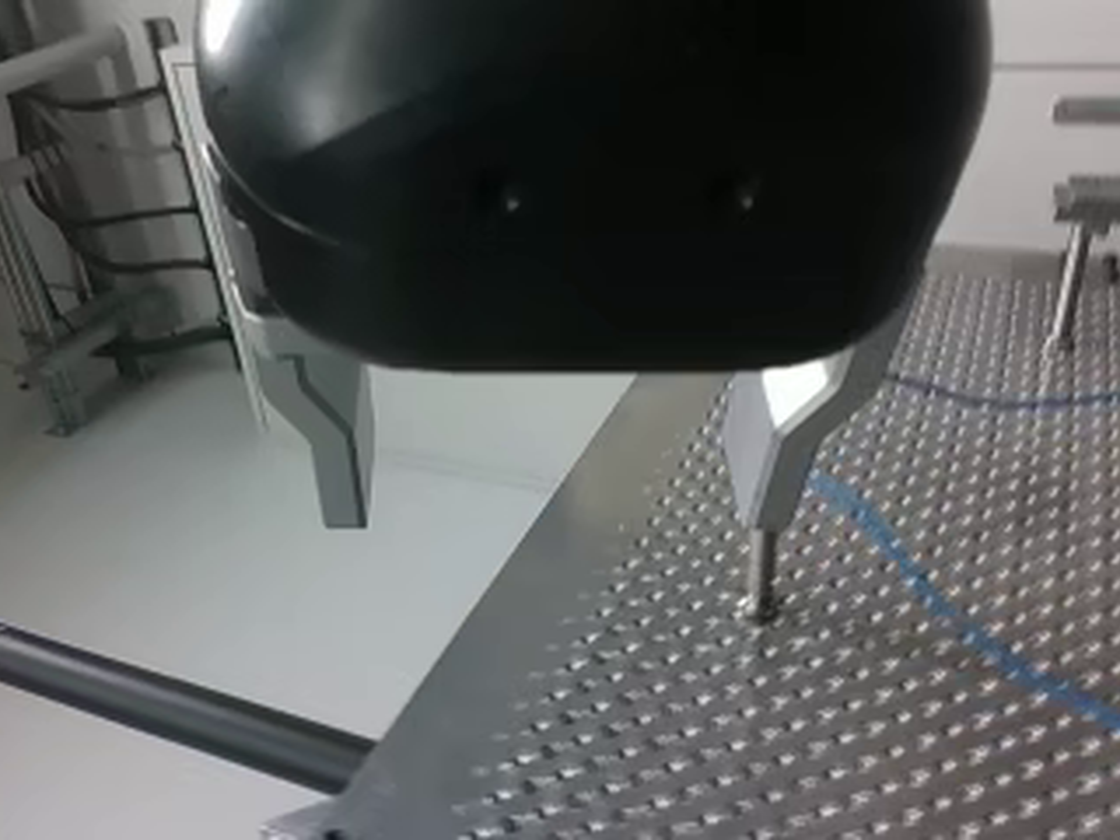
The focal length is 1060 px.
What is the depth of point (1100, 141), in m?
1.168
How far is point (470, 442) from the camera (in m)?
1.816
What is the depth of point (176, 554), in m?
1.750
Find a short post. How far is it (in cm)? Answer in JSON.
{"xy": [761, 579], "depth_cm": 50.2}
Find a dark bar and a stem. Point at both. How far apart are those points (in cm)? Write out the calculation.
Dark bar: pixel (75, 673), depth ≈ 56.3 cm
Stem: pixel (1100, 197), depth ≈ 61.6 cm
Gap in the image plane ≈ 63.0 cm
Depth gap = 61.6 - 56.3 = 5.3 cm
Straight-line distance = √(gap in the image plane² + depth gap²) = √(63.0² + 5.3²) = 63.2 cm
